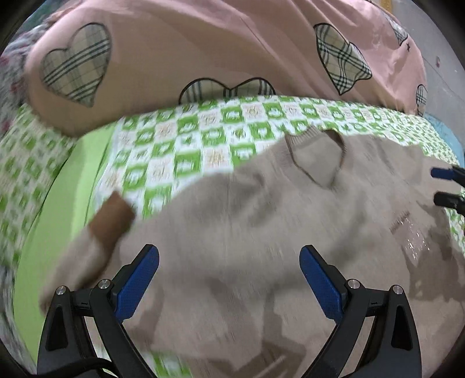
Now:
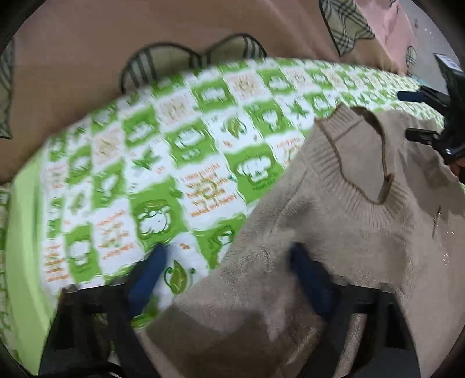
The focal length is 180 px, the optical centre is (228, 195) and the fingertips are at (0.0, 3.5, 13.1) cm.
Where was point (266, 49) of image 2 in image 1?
[276, 89]
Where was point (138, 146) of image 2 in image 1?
[184, 134]
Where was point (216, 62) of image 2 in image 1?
[240, 95]
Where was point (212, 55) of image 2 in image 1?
[238, 90]
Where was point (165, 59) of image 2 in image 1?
[208, 88]
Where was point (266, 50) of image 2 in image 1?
[276, 90]
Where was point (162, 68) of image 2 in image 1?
[206, 94]
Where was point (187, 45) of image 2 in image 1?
[222, 82]
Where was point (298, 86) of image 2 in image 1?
[289, 115]
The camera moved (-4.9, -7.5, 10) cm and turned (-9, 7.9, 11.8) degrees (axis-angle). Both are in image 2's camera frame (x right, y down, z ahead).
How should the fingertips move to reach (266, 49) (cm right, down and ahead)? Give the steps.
Same point in image 1: (276, 89)
Lens distortion: too large to triangulate
Depth by eye ≈ 18.0 cm
Right of the camera ≈ 5.2 cm
Down from the camera ≈ -19.8 cm
Offset = (right, down, depth) − fingertips = (5.2, -19.8, 18.0) − (0.0, 3.5, 13.1) = (5.2, -23.3, 4.9) cm
Between the fingers? no
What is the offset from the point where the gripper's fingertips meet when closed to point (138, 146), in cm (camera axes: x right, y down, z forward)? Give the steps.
Same point in image 1: (184, 134)
Lens distortion: large, but it mostly cancels out here
Corrected for the turn = (184, 134) rotated by (9, -7.9, -11.8) degrees = (136, 111)
Parallax in y = 111 − 146 = -35 px
Pixels from centre = 111 − 195 = -84 px
Depth = (focal length × move down − pixels from centre × move ahead) / parallax = (180 × (-7.5) − (-84) × 10) / (-35) = (-1350 − (-840)) / (-35) = -510 / (-35) = 14.6 cm
Right of the camera ≈ -8.3 cm
Down from the camera ≈ -4.5 cm
Offset = (right, down, depth) − fingertips = (-8.3, -4.5, 14.6) − (0.0, 3.5, 13.1) = (-8.3, -8.0, 1.5) cm
Between the fingers? no
